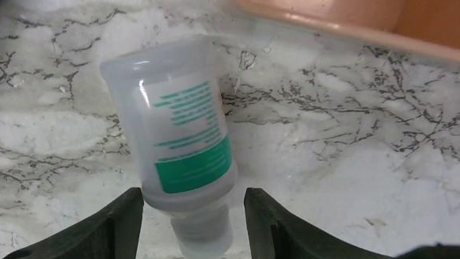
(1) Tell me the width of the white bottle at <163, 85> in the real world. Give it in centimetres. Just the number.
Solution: 4.1
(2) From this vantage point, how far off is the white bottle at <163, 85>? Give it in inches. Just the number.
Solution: 4.6
